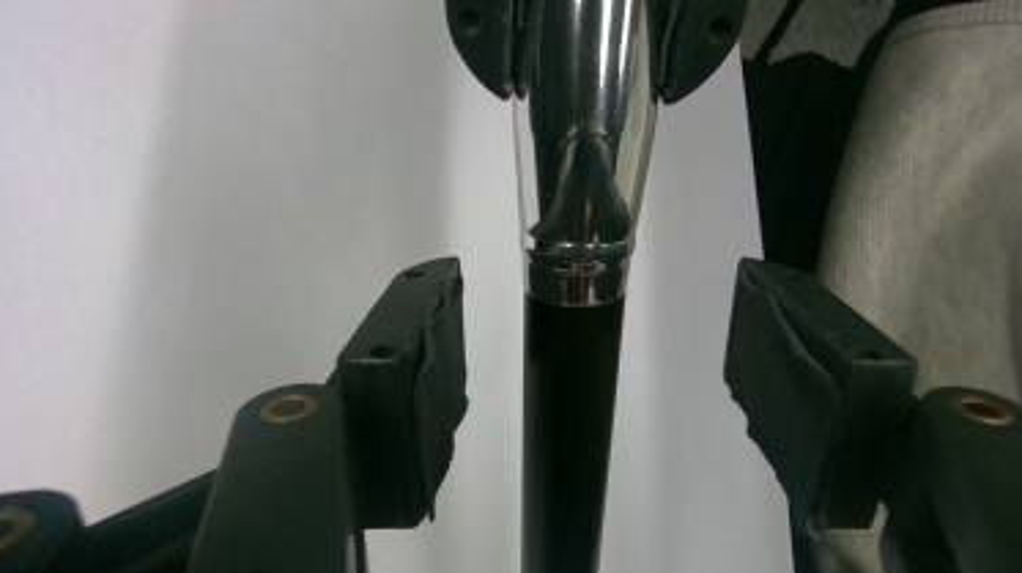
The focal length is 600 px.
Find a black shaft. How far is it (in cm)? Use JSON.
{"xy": [571, 335], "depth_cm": 8.5}
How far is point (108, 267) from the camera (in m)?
0.184
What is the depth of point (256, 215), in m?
0.195
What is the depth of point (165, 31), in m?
0.211
